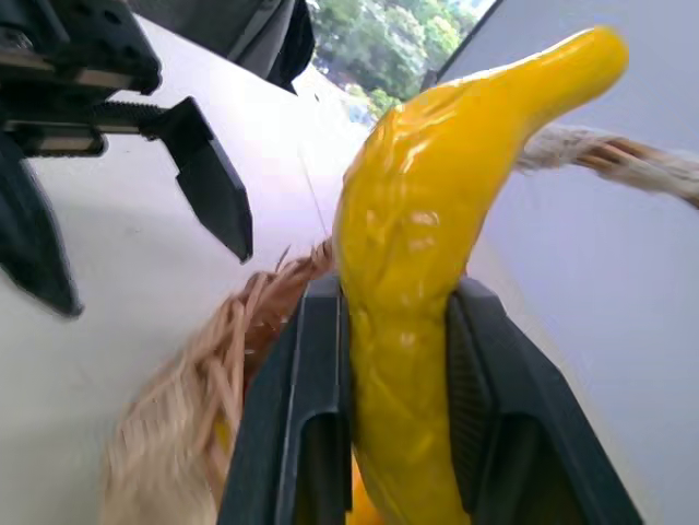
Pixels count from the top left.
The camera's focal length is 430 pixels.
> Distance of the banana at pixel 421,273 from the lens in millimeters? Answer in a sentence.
In camera coordinates, the banana at pixel 421,273 has a depth of 72 mm.
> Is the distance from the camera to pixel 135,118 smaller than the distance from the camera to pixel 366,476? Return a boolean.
false
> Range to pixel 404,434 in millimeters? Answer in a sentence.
The estimated depth of pixel 404,434 from the camera is 72 mm.
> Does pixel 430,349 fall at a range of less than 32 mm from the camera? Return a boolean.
false
